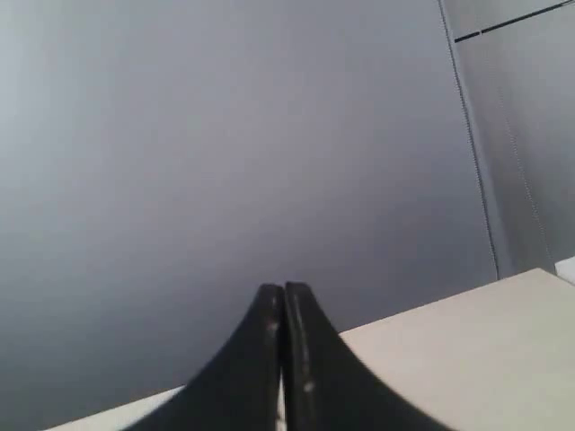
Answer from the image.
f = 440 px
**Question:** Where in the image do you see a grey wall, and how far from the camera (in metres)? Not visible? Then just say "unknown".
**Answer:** (225, 136), 0.797 m

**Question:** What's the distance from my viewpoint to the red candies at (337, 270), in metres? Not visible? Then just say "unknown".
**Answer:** unknown

